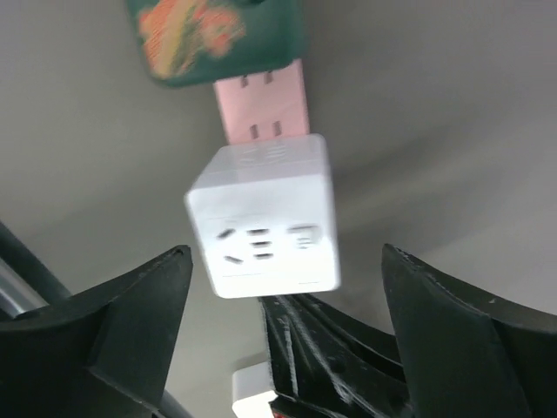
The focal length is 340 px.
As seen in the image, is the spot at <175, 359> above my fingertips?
No.
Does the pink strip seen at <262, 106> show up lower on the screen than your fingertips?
No.
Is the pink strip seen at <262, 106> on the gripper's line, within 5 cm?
yes
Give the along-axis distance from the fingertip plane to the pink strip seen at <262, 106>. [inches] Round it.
About 3 in, forward only.
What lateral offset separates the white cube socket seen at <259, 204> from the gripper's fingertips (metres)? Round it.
Maybe 0.01 m to the left.
